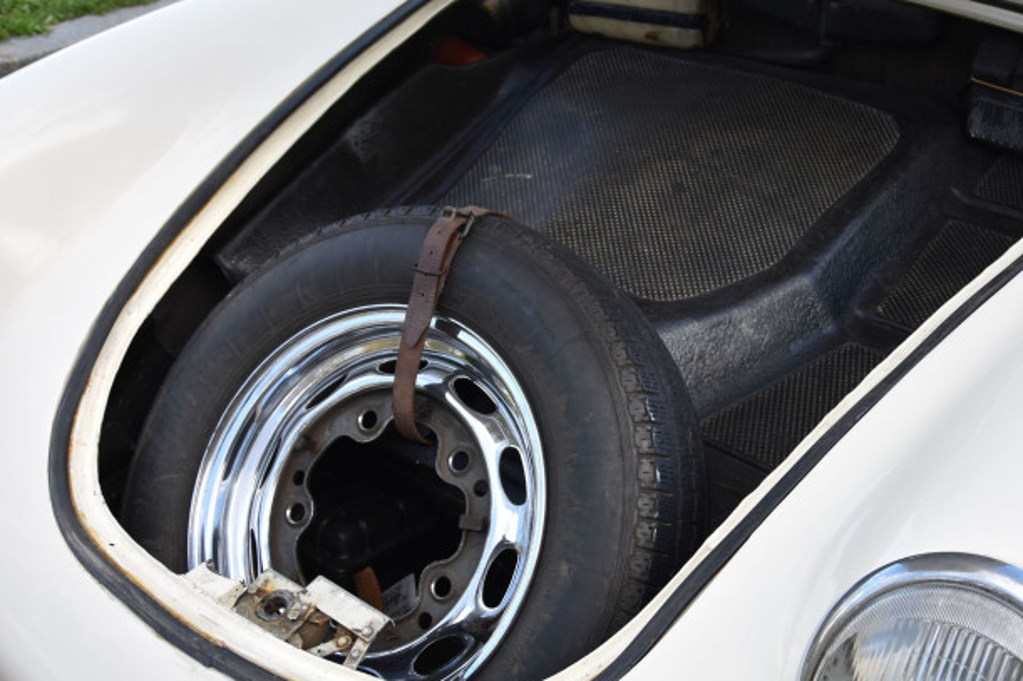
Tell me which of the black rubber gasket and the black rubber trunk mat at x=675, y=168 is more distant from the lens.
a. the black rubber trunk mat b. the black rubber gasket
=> a
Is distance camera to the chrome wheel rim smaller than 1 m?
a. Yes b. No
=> b
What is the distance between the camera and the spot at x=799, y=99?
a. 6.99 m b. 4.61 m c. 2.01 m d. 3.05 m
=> c
